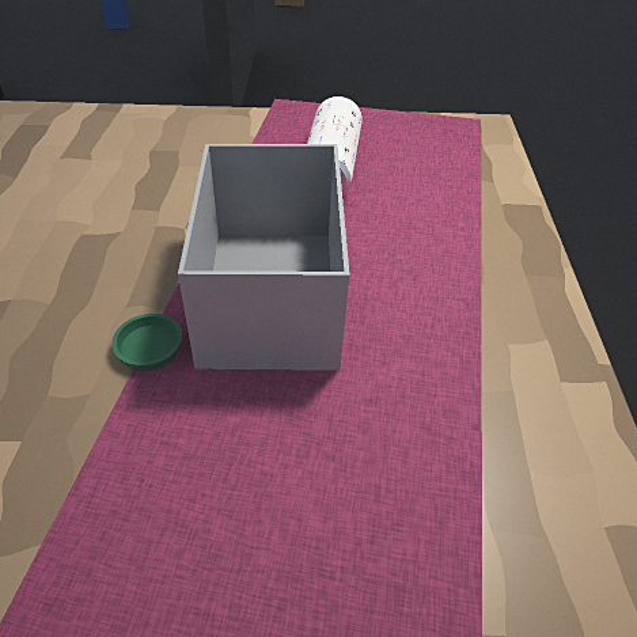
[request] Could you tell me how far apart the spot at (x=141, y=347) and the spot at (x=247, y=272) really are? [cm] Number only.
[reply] 13.1
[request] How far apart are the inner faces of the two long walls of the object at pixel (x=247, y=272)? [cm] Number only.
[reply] 10.4
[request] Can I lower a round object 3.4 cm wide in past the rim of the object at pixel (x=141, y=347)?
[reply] Yes
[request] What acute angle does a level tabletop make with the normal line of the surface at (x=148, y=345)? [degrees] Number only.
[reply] 90
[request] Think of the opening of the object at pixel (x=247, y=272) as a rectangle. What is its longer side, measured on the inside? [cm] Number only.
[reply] 15.7
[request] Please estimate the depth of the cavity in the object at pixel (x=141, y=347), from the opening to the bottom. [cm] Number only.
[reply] 0.8
